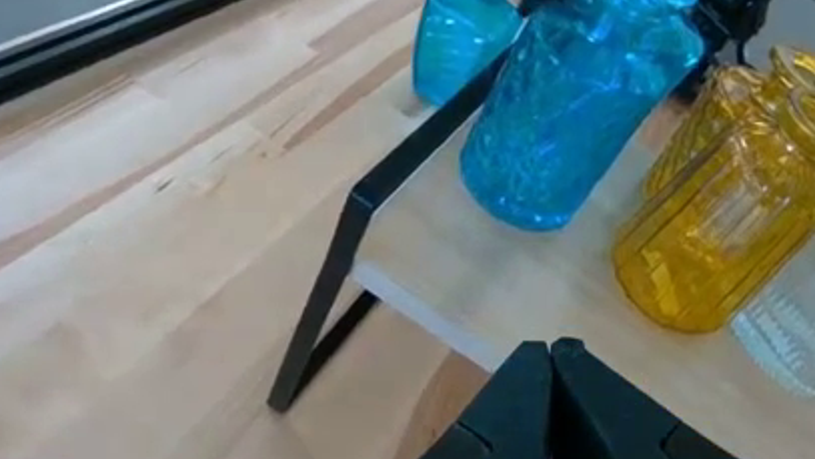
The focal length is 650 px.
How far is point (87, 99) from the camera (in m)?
0.43
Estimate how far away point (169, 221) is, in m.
0.40
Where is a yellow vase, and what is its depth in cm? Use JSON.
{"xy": [711, 235], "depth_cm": 26.9}
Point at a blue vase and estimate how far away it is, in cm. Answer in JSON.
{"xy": [607, 45], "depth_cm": 25.6}
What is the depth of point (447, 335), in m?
0.26
